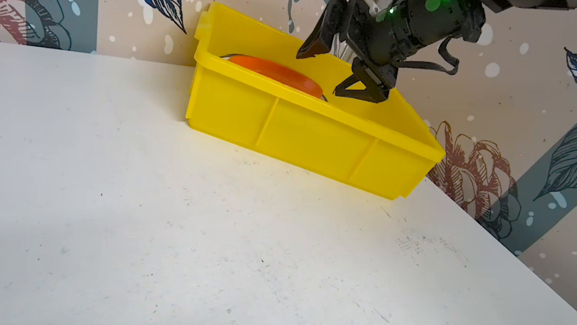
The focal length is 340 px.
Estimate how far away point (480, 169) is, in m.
0.648
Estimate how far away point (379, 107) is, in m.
0.642
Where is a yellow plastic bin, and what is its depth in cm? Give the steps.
Location: (368, 145)
Endpoints: (196, 61), (431, 167)
Size in the image = √((431 - 196)² + (167 - 61)²) = 258 px
True size ≈ 34.8 cm
Depth = focal length × true size / size in the image = 340 × 34.8 / 258 = 45.9 cm
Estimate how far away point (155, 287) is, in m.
0.268
